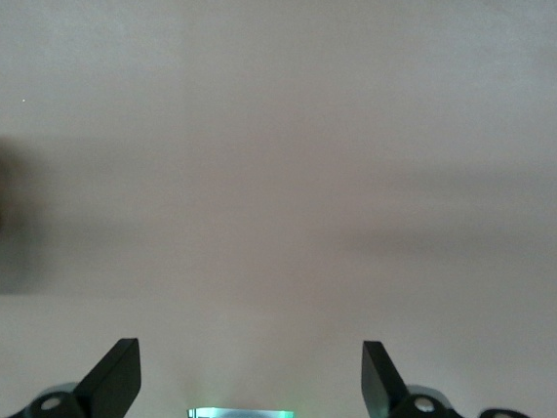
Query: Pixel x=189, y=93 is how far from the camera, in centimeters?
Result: 51.0 cm.
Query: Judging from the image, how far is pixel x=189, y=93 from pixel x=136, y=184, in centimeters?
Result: Roughly 15.4 cm in a straight line.
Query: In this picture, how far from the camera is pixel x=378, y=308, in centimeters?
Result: It's roughly 60.8 cm from the lens.
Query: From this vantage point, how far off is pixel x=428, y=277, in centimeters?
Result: It's 59.0 cm away.
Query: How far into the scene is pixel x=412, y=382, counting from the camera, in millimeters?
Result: The camera is 653 mm from pixel x=412, y=382.
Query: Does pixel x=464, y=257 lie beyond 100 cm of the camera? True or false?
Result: False
